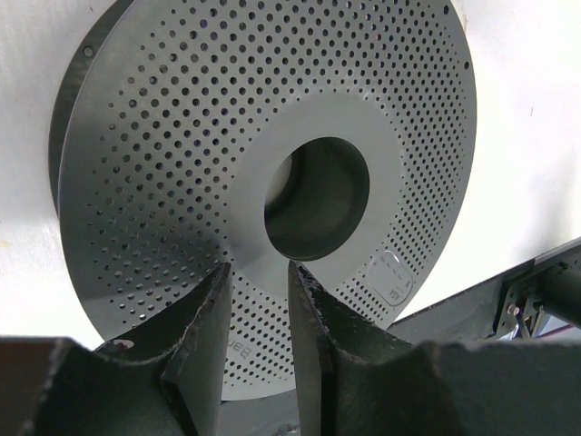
farther of the spot at [464, 130] and the spot at [212, 296] ... The spot at [464, 130]
the spot at [353, 207] camera range ... 19.1 cm
depth of the spot at [258, 101] ... 14.3 cm
the spot at [494, 323] distance from lens ... 48.1 cm
the spot at [313, 228] camera depth ... 19.8 cm
distance from camera to the spot at [310, 372] ... 7.9 cm
